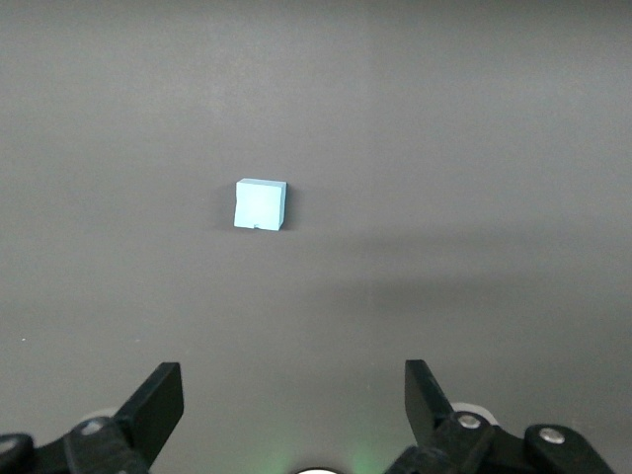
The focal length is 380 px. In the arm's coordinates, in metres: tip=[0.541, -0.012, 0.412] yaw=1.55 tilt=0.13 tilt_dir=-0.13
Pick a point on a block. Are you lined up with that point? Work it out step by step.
Block: pixel (260, 209)
Going straight down, the gripper lands at: (315, 221)
Error right in the picture ≈ -0.072 m
Error up in the picture ≈ 0.028 m
Picture right, in the arm's axes = (cos(yaw), sin(yaw)) = (cos(1.55), sin(1.55)) = (0.021, 1.000)
Picture up, in the arm's axes = (-sin(yaw), cos(yaw)) = (-1.000, 0.021)
Move = error right × picture right + error up × picture up = -0.072 × (0.021, 1.000) + 0.028 × (-1.000, 0.021) = (-0.030, -0.071) m
Goal = tip + move = (0.541, -0.012) + (-0.030, -0.071) = (0.511, -0.083) m
Distance to move = √((-0.030)² + (-0.071)²) = 0.077 m
Lined up (within 0.02 m)? 0.077 ≥ 0.02, so no
